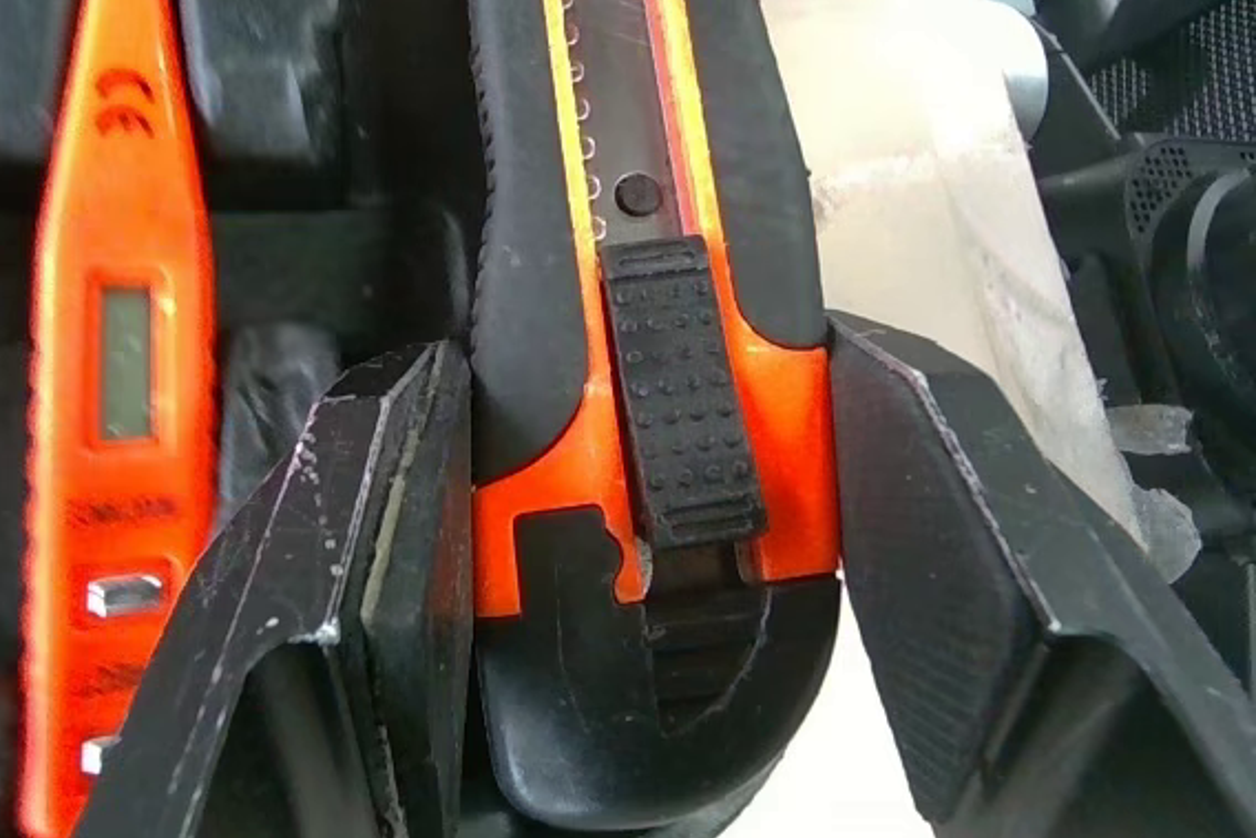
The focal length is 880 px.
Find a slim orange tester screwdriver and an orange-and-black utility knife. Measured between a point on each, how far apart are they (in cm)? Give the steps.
Slim orange tester screwdriver: at (122, 284), depth ≈ 9.0 cm
Orange-and-black utility knife: at (660, 503), depth ≈ 8.9 cm
Gap in the image plane ≈ 6.0 cm
Depth gap = 9.0 - 8.9 = 0.1 cm
Total distance = sqrt(gap in the image plane^2 + depth gap^2) = sqrt(6.0^2 + 0.1^2) = 6.0 cm
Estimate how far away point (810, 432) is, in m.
0.095
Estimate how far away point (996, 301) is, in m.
0.151
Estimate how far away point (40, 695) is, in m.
0.077
